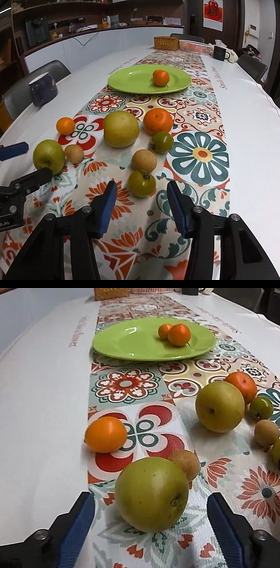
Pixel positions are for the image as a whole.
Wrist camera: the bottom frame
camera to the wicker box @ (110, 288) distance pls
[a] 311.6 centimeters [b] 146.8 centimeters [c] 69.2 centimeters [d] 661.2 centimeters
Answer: c
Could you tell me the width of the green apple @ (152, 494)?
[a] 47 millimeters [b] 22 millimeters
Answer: a
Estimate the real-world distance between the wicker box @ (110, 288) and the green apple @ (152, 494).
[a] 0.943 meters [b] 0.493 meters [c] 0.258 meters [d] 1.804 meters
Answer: a
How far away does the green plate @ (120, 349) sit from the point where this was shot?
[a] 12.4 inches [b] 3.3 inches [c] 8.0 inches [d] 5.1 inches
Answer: a
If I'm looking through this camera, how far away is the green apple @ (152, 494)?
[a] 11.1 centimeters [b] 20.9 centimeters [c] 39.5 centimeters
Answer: a
